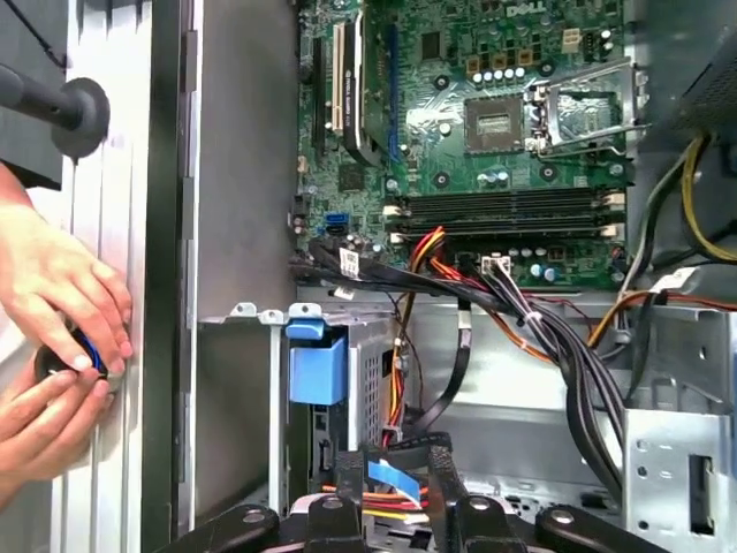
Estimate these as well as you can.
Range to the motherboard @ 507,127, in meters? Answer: Roughly 0.328 m
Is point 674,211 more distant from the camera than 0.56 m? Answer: No
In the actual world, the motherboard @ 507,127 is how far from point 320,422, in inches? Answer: Roughly 9.5 in
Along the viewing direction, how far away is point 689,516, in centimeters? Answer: Roughly 16.6 cm
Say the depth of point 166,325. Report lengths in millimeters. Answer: Roughly 224 mm
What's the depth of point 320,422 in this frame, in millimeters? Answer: Roughly 223 mm
